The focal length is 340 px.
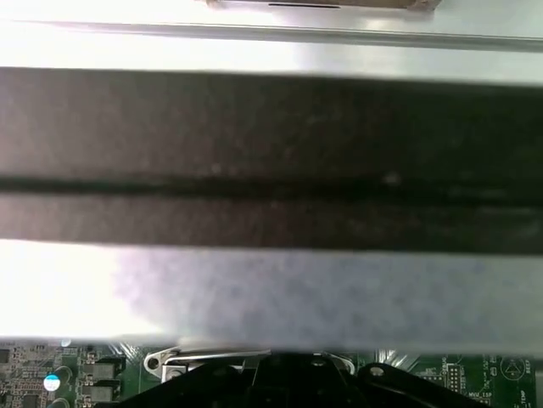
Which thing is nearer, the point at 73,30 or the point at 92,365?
the point at 92,365

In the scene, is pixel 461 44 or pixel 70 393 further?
pixel 461 44

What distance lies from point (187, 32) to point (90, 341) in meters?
0.18

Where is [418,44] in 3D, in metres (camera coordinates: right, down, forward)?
(0.094, -0.102, 0.210)

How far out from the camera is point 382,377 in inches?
3.98

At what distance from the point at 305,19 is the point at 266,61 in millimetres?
34

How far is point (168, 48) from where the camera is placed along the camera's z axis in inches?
8.22

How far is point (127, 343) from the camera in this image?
0.16 meters

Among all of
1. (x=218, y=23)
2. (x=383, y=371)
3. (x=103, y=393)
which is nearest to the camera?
(x=383, y=371)

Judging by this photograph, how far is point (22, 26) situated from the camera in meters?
0.21

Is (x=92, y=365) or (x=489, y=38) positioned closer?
(x=92, y=365)

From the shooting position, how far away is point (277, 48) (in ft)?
0.69

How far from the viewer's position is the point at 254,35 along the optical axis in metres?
0.21

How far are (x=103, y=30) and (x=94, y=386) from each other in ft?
0.67

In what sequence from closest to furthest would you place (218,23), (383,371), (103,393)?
(383,371)
(103,393)
(218,23)

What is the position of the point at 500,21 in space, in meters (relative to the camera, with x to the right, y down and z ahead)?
(0.145, -0.117, 0.210)

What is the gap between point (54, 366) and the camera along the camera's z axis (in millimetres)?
163

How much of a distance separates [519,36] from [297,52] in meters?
0.14

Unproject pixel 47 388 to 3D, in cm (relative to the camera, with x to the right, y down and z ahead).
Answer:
(-10.3, 8.4, 15.4)

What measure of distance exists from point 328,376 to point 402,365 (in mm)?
86

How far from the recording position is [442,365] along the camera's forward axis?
166mm

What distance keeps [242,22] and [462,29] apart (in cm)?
13.8

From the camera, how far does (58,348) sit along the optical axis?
0.538 feet
